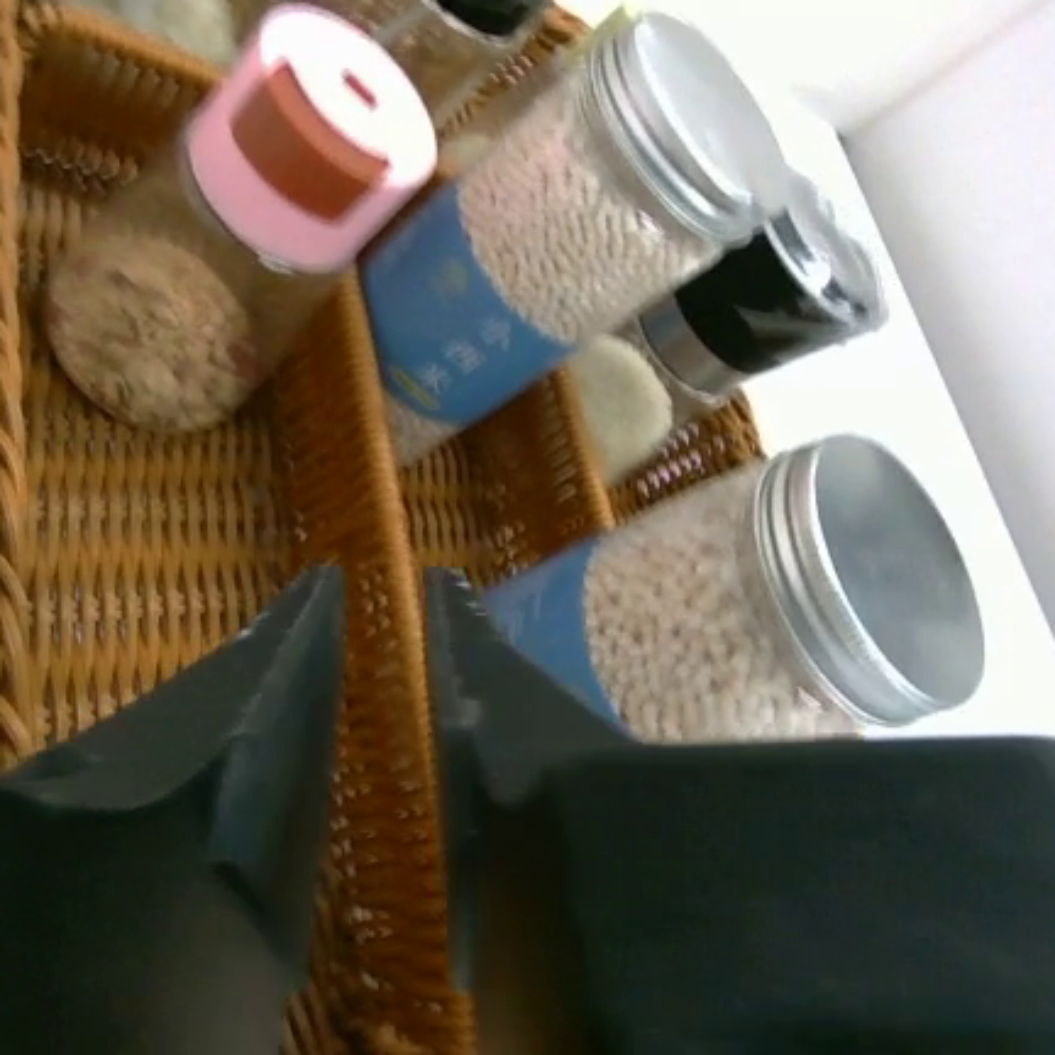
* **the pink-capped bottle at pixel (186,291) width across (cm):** 5
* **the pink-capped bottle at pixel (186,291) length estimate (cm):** 12
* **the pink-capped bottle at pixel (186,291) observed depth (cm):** 23
